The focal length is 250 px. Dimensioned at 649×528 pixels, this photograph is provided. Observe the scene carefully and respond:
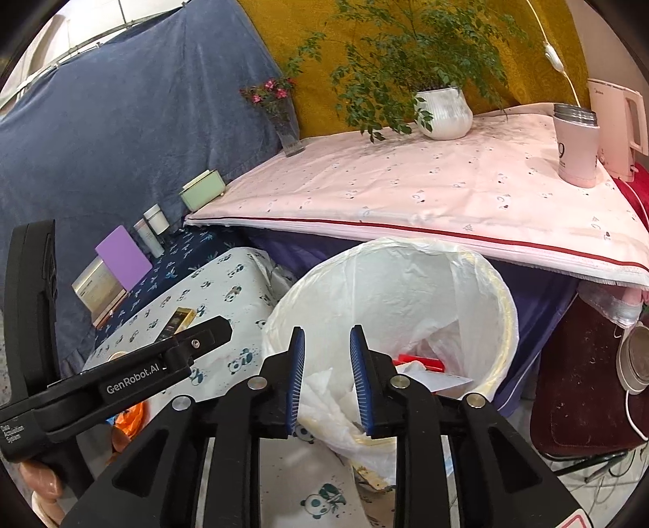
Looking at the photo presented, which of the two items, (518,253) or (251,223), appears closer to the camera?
(518,253)

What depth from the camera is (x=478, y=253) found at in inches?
9.32

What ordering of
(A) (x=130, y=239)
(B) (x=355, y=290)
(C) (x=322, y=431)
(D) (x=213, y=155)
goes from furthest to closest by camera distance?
(D) (x=213, y=155)
(A) (x=130, y=239)
(B) (x=355, y=290)
(C) (x=322, y=431)

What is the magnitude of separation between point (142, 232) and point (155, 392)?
1119mm

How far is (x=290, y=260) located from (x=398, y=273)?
59.1cm

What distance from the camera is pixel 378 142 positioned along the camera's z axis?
68.4 cm

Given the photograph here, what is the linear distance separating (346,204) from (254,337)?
0.787ft

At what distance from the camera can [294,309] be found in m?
0.30

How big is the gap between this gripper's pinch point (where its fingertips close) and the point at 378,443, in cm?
8.6

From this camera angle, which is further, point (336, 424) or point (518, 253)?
point (518, 253)

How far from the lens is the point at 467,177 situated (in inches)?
13.45

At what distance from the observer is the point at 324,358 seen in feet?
1.11

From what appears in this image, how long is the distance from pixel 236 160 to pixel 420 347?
116.0 centimetres

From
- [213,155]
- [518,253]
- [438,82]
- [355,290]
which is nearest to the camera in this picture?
[518,253]

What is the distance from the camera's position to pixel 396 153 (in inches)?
21.38

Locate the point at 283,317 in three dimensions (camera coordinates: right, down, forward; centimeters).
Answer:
(-4.9, 5.0, 28.4)

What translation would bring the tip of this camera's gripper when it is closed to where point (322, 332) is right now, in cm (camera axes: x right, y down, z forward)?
(-0.7, 4.4, 21.0)

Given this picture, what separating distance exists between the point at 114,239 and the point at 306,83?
41.48 inches

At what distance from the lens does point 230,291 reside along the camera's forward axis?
1.318ft

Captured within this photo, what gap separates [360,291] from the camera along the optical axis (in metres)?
0.35

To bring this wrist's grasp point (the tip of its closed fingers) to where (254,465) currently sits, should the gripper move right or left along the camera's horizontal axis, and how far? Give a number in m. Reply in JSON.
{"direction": "left", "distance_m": 0.020}

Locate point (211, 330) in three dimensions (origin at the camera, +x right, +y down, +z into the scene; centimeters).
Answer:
(-7.2, 3.6, 14.4)

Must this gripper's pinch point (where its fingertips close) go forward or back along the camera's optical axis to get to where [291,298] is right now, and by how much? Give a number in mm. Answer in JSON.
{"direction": "forward", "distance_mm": 172}

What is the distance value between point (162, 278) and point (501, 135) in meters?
1.09

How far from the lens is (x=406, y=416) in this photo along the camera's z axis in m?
0.06

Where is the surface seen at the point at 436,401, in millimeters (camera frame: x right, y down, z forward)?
(36, 41, 68)

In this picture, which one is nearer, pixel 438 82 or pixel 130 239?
pixel 438 82
